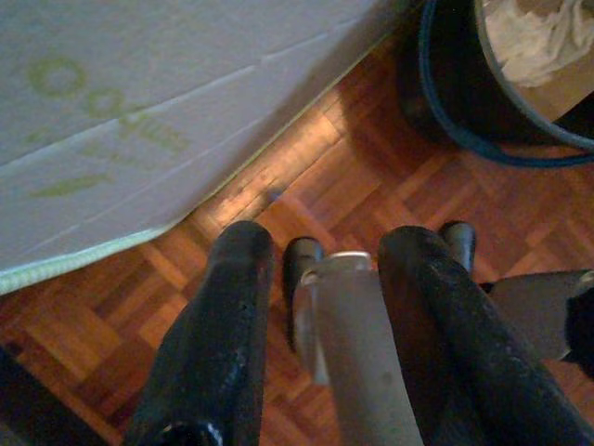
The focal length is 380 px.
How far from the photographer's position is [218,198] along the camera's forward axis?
62.8 cm

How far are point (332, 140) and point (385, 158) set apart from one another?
0.10m

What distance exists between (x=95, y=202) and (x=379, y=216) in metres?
0.50

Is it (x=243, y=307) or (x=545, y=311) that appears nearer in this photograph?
(x=243, y=307)

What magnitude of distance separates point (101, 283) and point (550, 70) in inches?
28.92

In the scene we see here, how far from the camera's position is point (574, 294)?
0.35m

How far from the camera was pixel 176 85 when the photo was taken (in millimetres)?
185

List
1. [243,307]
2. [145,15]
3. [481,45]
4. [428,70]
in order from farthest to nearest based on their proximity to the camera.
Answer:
[428,70] → [481,45] → [145,15] → [243,307]

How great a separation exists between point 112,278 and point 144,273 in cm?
5.1

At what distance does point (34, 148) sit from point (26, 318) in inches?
23.91

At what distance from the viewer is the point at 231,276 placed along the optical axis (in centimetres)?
7.2

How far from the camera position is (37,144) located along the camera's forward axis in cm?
14.1

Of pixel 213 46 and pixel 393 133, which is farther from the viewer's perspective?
pixel 393 133

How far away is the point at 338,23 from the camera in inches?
13.47

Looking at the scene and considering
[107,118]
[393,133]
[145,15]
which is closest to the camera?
[145,15]

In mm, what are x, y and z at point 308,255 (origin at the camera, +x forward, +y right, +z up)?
(619, 15, -49)

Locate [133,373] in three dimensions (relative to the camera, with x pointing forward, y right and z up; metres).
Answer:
(0.635, -0.283, -0.250)

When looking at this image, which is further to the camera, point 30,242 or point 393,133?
point 393,133

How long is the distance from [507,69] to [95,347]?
0.75 m

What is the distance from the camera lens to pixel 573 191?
0.68 meters

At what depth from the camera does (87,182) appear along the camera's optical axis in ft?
0.67

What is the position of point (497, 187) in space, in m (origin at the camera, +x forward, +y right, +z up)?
(0.665, 0.354, 0.070)

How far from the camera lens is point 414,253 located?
0.09m
